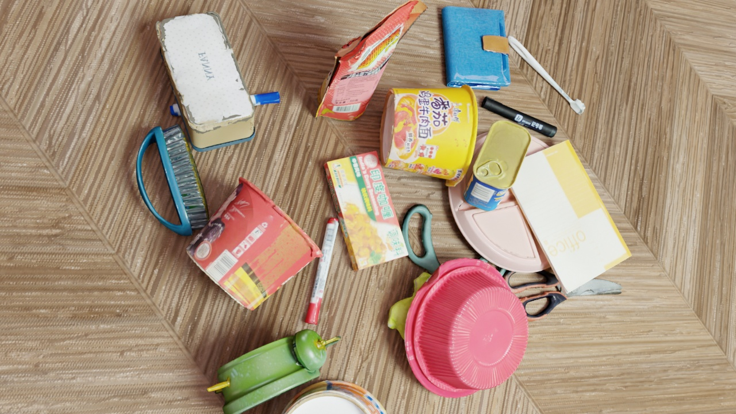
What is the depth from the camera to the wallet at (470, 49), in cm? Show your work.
Edges: (474, 7), (474, 88)
Physical size across the line of sight ~ 12.9 cm
Apparent size = 88 - 7 = 81 px
Focal length ~ 530 px
Distance from the camera = focal length * physical size / apparent size = 530 * 12.9 / 81 = 84.4 cm
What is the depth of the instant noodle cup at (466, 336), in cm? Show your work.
Edges: (466, 258), (466, 395)
Physical size across the line of sight ~ 18.3 cm
Apparent size = 395 - 258 = 137 px
Distance from the camera = focal length * physical size / apparent size = 530 * 18.3 / 137 = 70.8 cm
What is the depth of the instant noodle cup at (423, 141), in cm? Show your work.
Edges: (448, 87), (448, 186)
Physical size across the line of sight ~ 13.7 cm
Apparent size = 186 - 87 = 99 px
Distance from the camera = focal length * physical size / apparent size = 530 * 13.7 / 99 = 73.3 cm
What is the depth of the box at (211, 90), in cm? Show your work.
Edges: (187, 15), (228, 145)
Physical size across the line of sight ~ 17.5 cm
Apparent size = sqrt((228 - 187)**2 + (145 - 15)**2) = 136 px
Distance from the camera = focal length * physical size / apparent size = 530 * 17.5 / 136 = 68.2 cm
